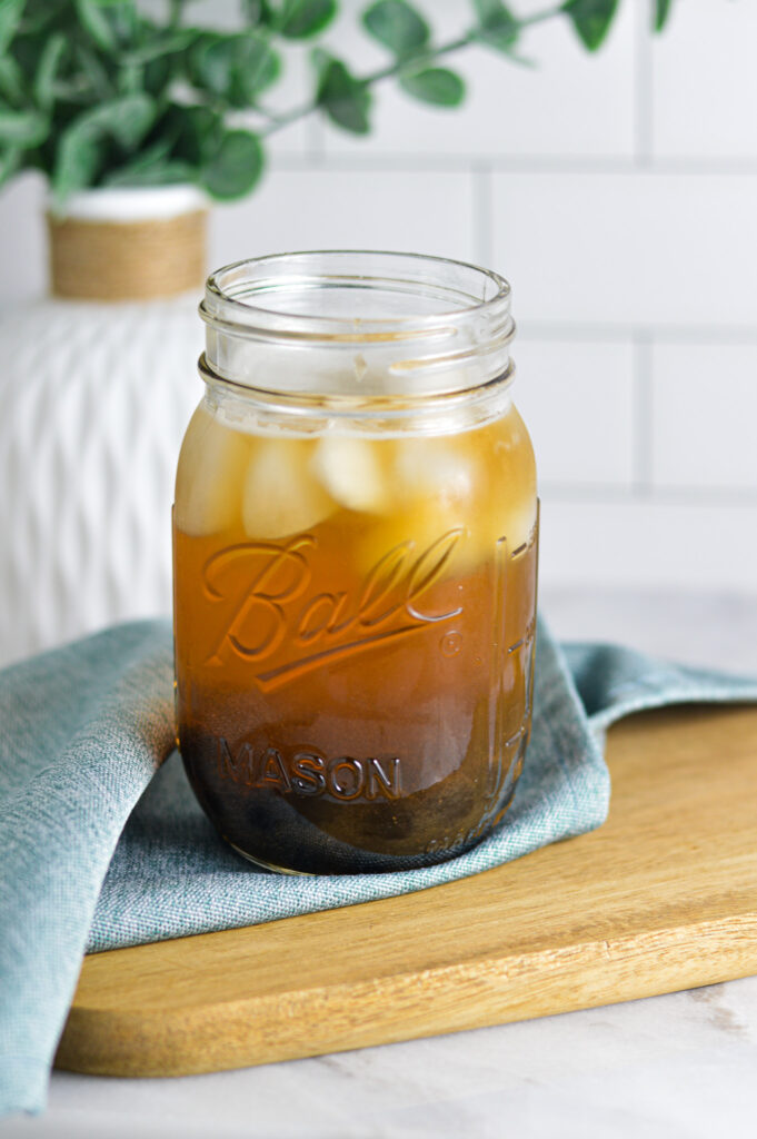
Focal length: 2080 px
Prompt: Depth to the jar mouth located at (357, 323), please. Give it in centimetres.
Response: Roughly 43.5 cm from the viewpoint.

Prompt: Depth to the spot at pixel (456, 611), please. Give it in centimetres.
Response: Roughly 44.5 cm from the viewpoint.

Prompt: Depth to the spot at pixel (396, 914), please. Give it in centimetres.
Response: Roughly 46.1 cm from the viewpoint.

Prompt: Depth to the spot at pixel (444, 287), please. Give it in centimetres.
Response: Roughly 48.3 cm from the viewpoint.

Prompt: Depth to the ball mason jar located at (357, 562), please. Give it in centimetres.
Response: Roughly 43.3 cm from the viewpoint.

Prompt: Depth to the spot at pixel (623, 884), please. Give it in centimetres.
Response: Roughly 47.3 cm from the viewpoint.

